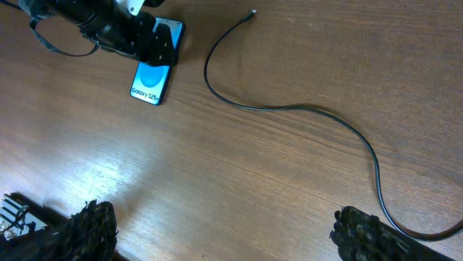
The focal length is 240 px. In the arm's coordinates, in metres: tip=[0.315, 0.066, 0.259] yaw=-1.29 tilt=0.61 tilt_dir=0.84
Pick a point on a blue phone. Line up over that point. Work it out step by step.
Blue phone: pixel (152, 76)
Going straight down, the gripper lands at: (293, 167)
Offset right in the image ≈ -0.248 m
Offset up in the image ≈ 0.157 m
Image right, in the arm's axes = (cos(yaw), sin(yaw)) = (cos(-1.29), sin(-1.29)) = (0.277, -0.961)
Image up, in the arm's axes = (-sin(yaw), cos(yaw)) = (0.961, 0.277)
Move = offset right × image right + offset up × image up = -0.248 × (0.277, -0.961) + 0.157 × (0.961, 0.277) = (0.082, 0.282) m
Goal = tip + move = (0.315, 0.066) + (0.082, 0.282) = (0.397, 0.348) m
Length of the move = √(0.082² + 0.282²) = 0.294 m
Lined up already (within 0.02 m)? 0.294 ≥ 0.02, so no
